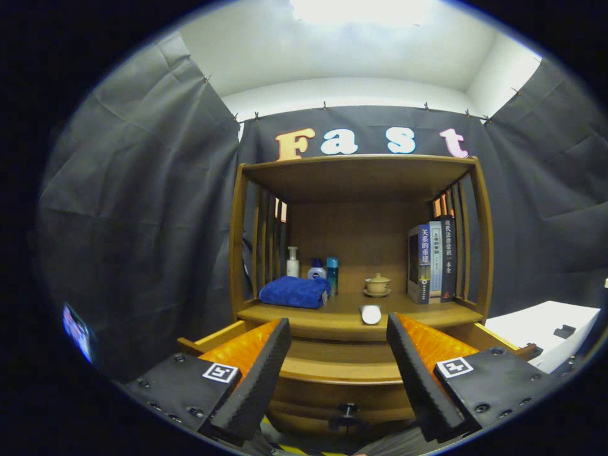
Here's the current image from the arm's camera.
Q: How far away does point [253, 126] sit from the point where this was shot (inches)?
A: 48.2 inches
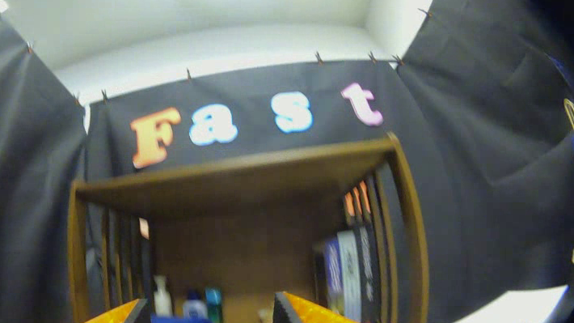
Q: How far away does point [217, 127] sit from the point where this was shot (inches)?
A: 45.0 inches
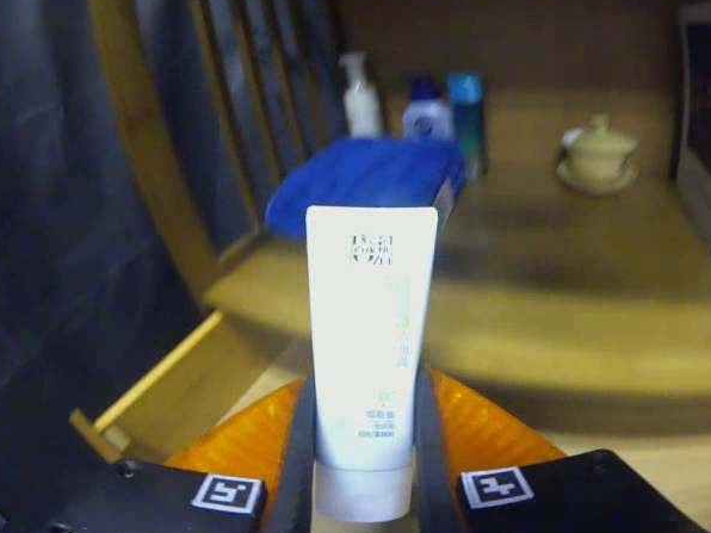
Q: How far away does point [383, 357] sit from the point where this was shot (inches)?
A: 4.7 inches
